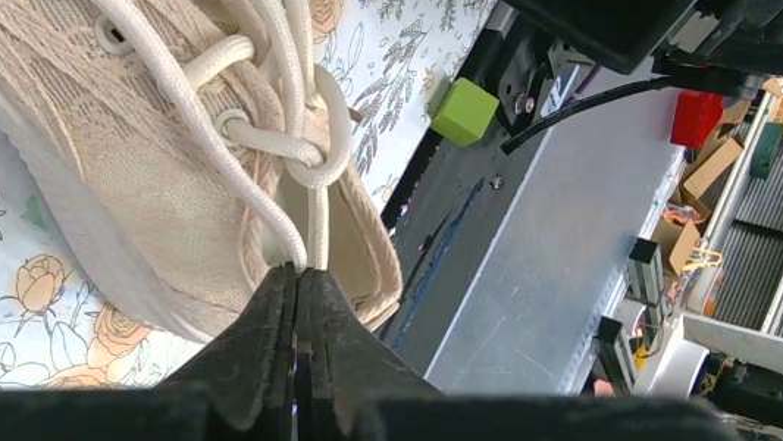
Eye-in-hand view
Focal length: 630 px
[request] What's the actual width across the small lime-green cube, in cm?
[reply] 2.9 cm
